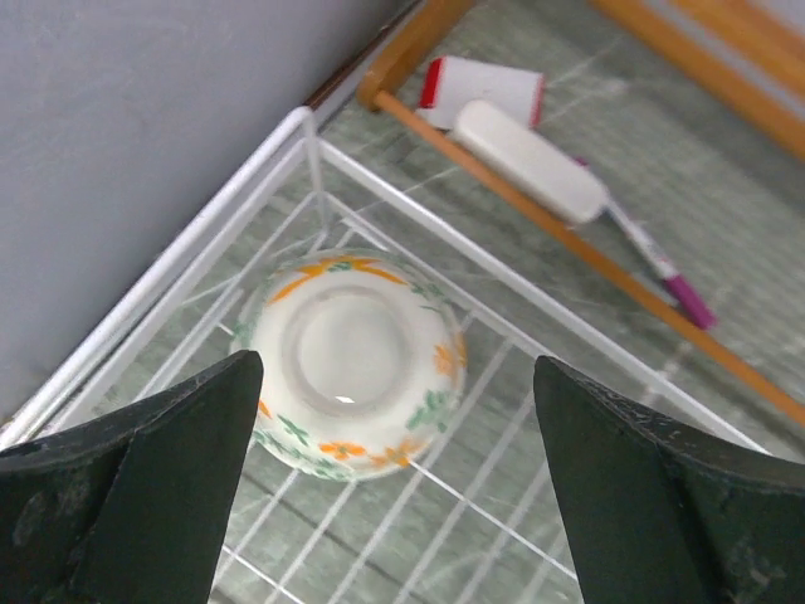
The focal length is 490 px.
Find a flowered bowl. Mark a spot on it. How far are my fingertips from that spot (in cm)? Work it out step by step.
Where the fingertips would meet: at (405, 367), depth ≈ 14.9 cm
Flowered bowl: at (356, 336), depth ≈ 21.3 cm
Ahead = object depth − fingertip depth = 21.3 − 14.9 = 6.4 cm
Right of the fingertips ≈ -2.0 cm
Down from the fingertips ≈ -0.5 cm
Straight-line distance = √(ahead² + right² + down²) = √(6.4² + (-2.0)² + (-0.5)²) = 6.7 cm
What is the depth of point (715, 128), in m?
0.360
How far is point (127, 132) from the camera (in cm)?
23.0
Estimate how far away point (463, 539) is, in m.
0.291
